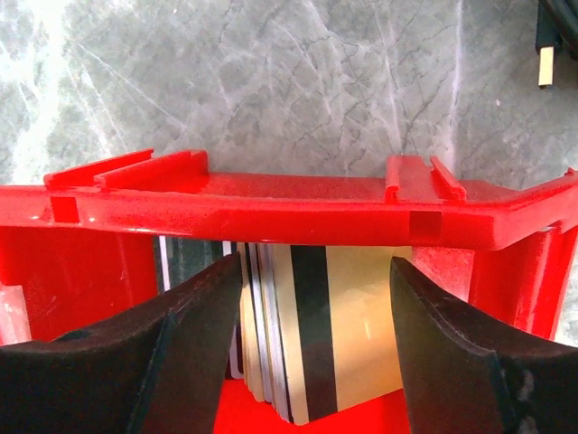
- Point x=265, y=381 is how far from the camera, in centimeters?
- ~16.3 cm
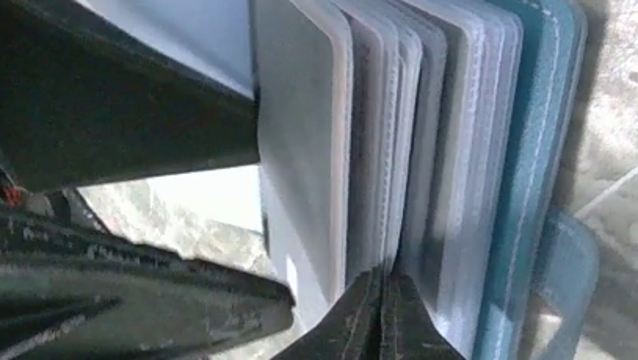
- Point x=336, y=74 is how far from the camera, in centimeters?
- ~12.3 cm
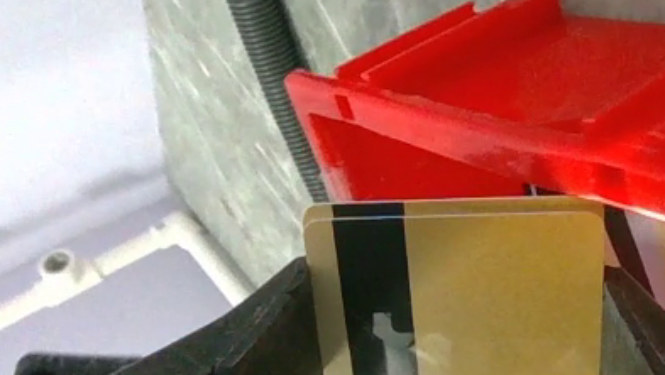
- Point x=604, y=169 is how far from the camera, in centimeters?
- ~11.6 cm
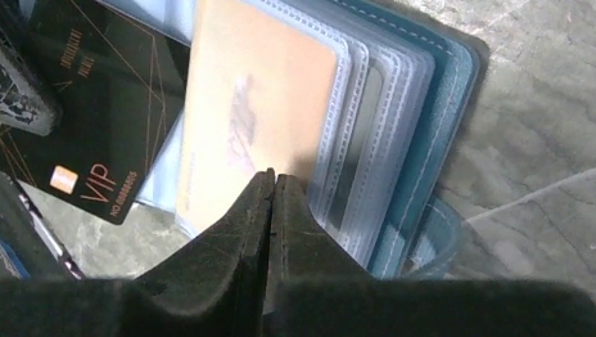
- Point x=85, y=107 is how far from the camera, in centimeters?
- ~18.7 cm
